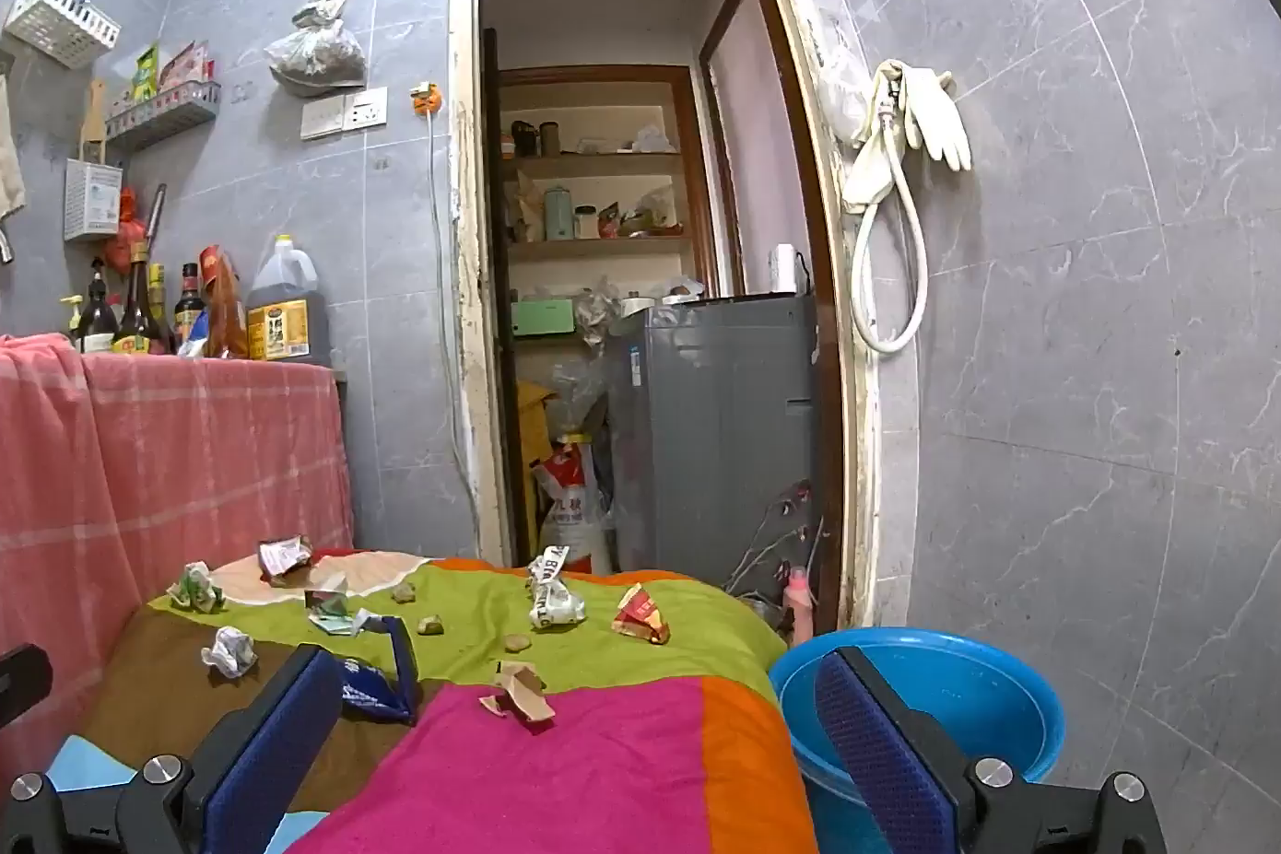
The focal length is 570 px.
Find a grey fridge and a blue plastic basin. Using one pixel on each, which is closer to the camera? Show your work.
Grey fridge: at (712, 425), depth ≈ 131.4 cm
Blue plastic basin: at (983, 696), depth ≈ 39.8 cm
Comparison: 39.8 < 131.4
Closer to the camera: blue plastic basin
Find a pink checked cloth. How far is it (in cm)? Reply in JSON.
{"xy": [103, 504], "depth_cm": 31.2}
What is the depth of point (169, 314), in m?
0.846
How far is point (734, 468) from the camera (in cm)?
133.2
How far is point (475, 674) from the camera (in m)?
0.369
